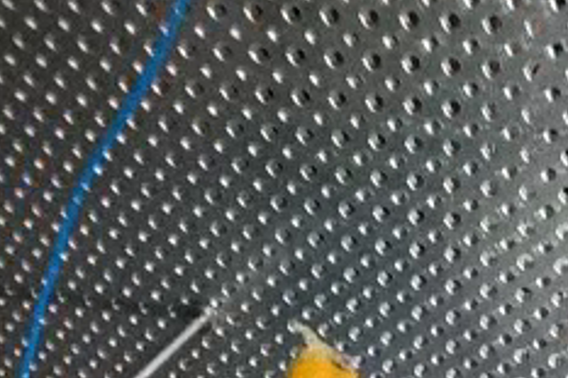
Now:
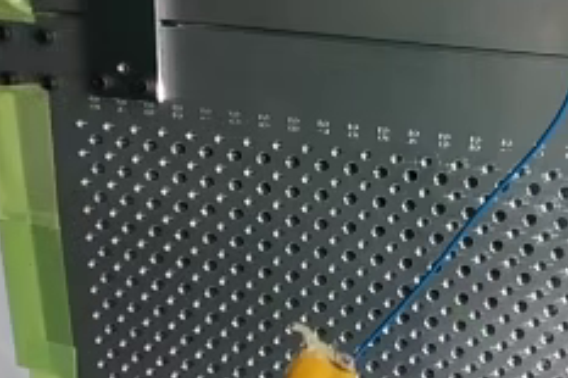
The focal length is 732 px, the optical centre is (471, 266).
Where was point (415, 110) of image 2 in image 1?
out of view
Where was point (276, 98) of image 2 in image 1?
out of view
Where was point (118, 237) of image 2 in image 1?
out of view
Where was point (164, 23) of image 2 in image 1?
out of view
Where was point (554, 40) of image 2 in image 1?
out of view
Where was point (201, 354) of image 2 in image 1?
[41, 165]
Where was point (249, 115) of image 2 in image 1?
out of view
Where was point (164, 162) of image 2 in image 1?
out of view
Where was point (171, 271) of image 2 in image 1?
out of view
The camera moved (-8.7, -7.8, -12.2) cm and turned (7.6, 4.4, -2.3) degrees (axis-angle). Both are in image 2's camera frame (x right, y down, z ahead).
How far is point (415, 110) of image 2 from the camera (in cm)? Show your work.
Same point in image 1: out of view, so can't triangulate
Depth ≈ 45.9 cm
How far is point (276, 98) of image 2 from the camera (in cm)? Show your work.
Same point in image 1: out of view, so can't triangulate
Depth ≈ 47.1 cm
